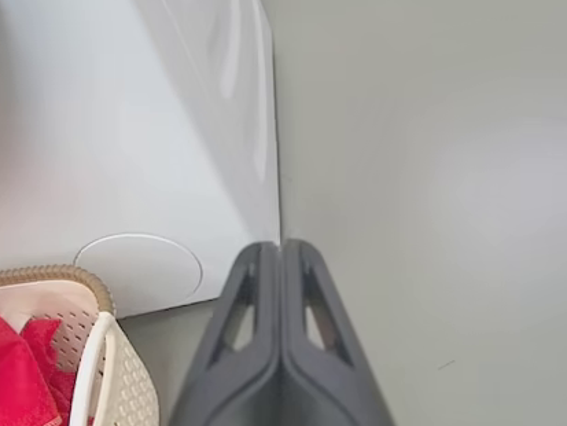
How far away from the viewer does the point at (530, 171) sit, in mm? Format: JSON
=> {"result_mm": 680}
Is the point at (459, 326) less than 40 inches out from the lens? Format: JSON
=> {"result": true}
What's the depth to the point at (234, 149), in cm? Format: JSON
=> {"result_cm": 58.8}
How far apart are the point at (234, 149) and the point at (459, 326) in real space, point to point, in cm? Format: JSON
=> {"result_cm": 24.9}
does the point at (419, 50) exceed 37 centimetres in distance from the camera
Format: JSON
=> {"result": true}
